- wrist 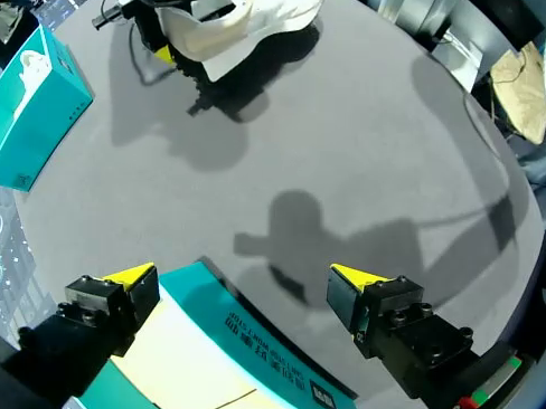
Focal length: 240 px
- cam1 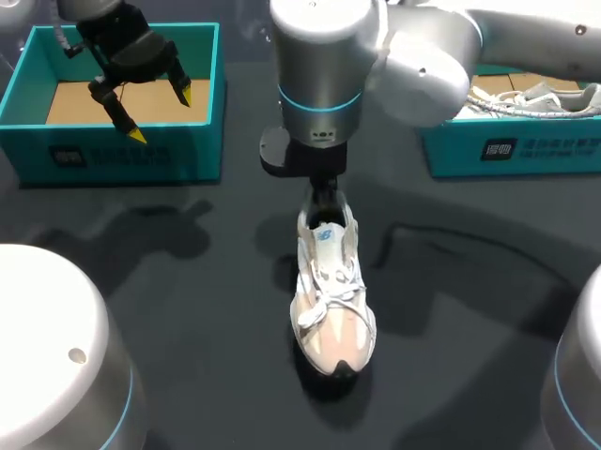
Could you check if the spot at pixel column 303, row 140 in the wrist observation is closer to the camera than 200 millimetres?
no
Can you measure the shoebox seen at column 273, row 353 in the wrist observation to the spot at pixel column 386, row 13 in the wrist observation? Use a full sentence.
The real-world distance between the shoebox seen at column 273, row 353 in the wrist observation and the spot at pixel column 386, row 13 in the wrist observation is approximately 972 millimetres.
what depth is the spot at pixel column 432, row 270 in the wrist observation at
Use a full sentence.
Measured from the camera, the spot at pixel column 432, row 270 in the wrist observation is 316 millimetres away.
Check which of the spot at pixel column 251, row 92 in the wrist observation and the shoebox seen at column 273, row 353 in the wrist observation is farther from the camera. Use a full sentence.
Of the spot at pixel column 251, row 92 in the wrist observation and the shoebox seen at column 273, row 353 in the wrist observation, the camera is farther from the spot at pixel column 251, row 92 in the wrist observation.
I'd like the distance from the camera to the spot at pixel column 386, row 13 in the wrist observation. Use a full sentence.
The spot at pixel column 386, row 13 in the wrist observation sits 549 millimetres from the camera.
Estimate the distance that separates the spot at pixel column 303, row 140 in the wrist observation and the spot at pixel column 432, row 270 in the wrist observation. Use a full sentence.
The distance separating the spot at pixel column 303, row 140 in the wrist observation and the spot at pixel column 432, row 270 in the wrist observation is roughly 304 millimetres.
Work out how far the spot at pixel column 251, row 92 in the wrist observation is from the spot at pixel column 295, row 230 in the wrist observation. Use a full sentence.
A string stretched from the spot at pixel column 251, row 92 in the wrist observation to the spot at pixel column 295, row 230 in the wrist observation would measure 230 millimetres.
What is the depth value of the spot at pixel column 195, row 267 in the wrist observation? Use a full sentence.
The range from the camera to the spot at pixel column 195, row 267 in the wrist observation is 295 millimetres.
